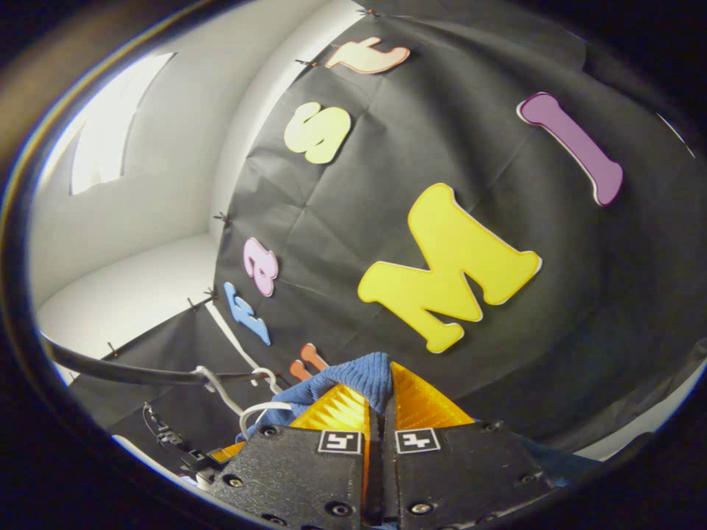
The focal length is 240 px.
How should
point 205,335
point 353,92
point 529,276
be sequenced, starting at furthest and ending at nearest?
point 205,335 > point 353,92 > point 529,276

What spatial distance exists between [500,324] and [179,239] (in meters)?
2.550

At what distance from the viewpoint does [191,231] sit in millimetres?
1965

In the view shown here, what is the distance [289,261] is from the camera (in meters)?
0.741

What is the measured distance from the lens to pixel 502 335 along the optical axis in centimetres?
40.5

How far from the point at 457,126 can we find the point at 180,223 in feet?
7.769

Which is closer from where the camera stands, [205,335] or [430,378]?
[430,378]

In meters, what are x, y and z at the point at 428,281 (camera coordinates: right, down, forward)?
(0.154, 0.039, 0.470)

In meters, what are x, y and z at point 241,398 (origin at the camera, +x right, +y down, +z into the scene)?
(-0.559, 0.708, 0.867)

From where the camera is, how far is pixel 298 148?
640 mm

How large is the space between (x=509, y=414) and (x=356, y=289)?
1.953ft

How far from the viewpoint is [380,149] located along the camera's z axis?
49.6cm

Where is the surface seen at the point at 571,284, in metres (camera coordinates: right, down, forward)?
(0.406, 0.039, 0.303)

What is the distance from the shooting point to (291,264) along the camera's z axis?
740mm

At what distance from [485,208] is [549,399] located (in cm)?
57.2

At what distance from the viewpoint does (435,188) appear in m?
0.428

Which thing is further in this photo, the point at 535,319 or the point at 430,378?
the point at 430,378

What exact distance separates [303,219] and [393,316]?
1.314 ft

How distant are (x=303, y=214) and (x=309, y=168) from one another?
156 mm

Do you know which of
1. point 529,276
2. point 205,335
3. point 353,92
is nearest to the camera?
point 529,276

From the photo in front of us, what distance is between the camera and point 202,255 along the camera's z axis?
184.9 cm

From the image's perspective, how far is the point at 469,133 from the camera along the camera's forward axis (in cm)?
36.4

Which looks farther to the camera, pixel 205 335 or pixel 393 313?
pixel 205 335
